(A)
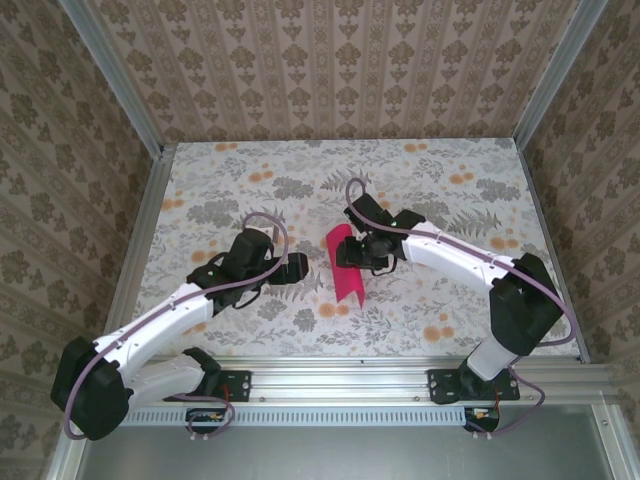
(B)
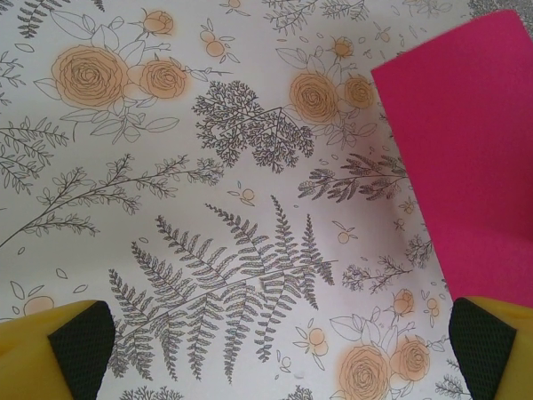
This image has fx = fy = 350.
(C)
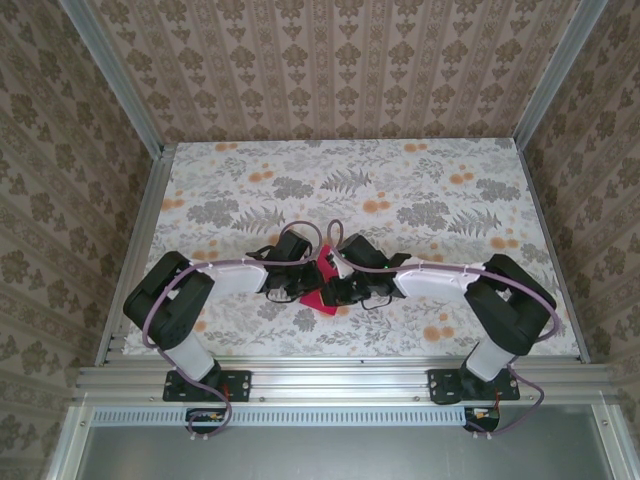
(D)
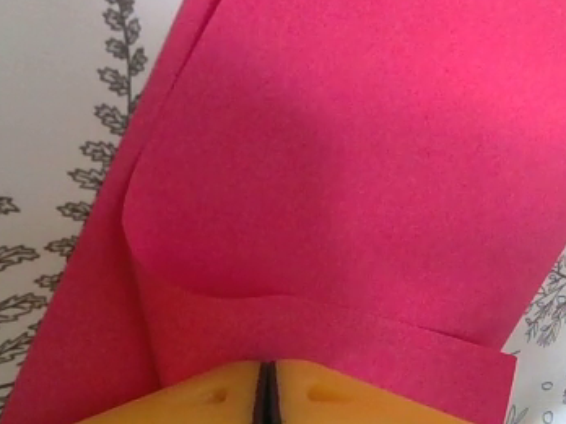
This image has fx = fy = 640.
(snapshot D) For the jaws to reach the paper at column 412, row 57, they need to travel two centimetres to the right, four centimetres up and two centimetres forward.
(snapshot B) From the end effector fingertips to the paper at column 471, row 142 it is fourteen centimetres.
